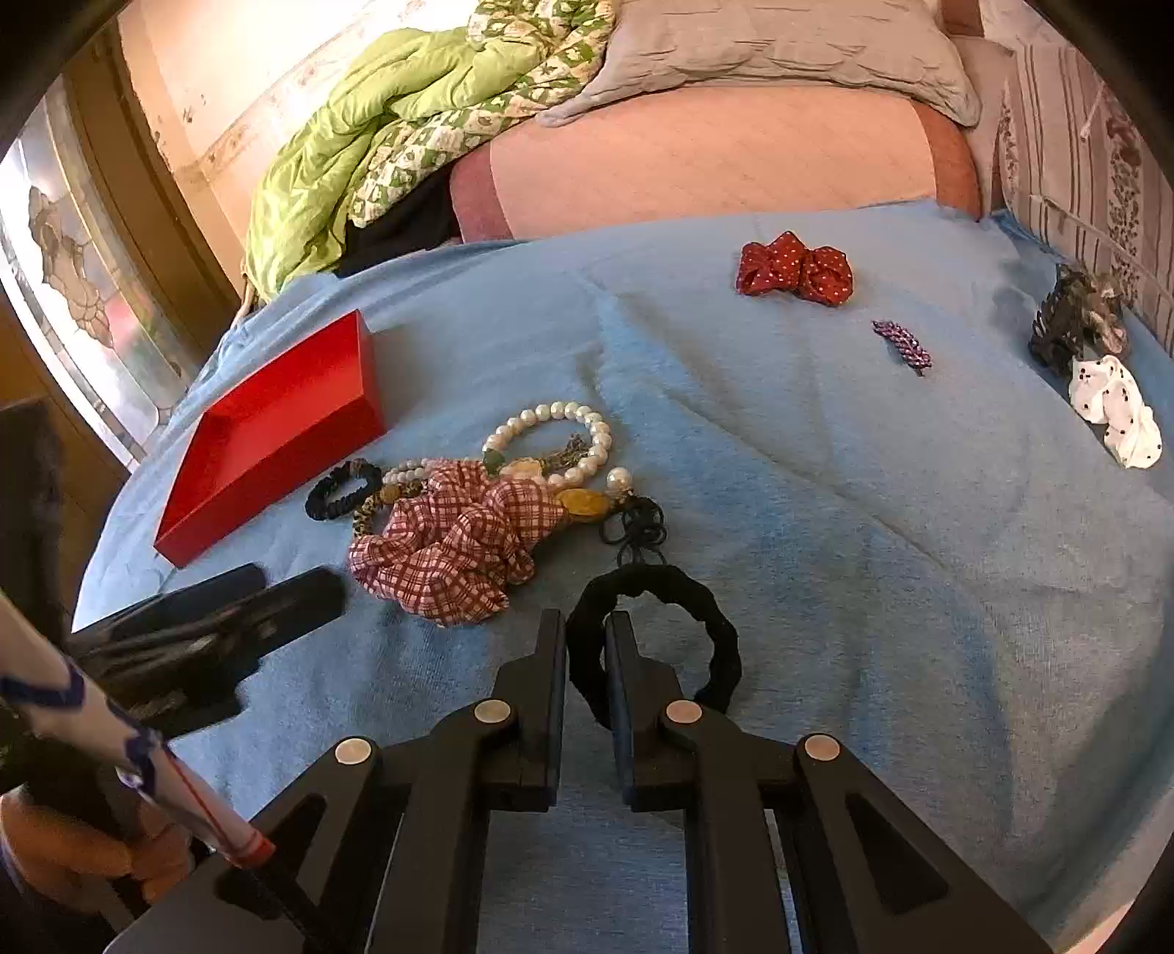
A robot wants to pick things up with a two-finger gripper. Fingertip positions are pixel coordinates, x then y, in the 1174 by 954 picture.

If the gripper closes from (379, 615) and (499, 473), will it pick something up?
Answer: Yes

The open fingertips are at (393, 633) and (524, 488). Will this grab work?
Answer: Yes

